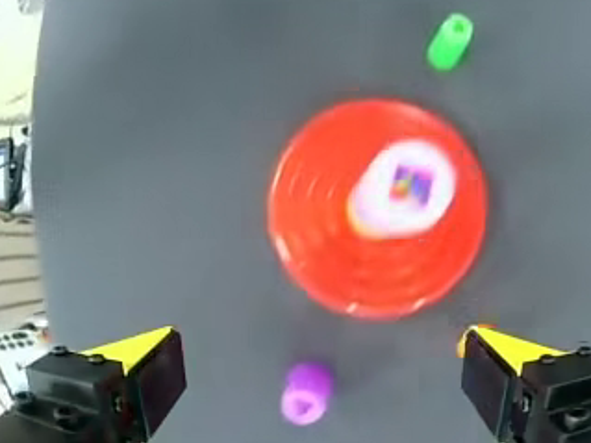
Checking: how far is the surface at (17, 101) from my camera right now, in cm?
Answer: 123.0 cm
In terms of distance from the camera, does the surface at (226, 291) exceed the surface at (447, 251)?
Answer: yes
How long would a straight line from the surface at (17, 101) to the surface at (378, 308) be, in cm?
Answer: 160.9 cm
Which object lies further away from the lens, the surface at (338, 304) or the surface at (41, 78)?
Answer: the surface at (41, 78)
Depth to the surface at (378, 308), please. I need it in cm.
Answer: 28.6 cm
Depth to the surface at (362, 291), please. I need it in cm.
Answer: 28.8 cm
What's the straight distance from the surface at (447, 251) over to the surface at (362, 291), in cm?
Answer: 7.1 cm
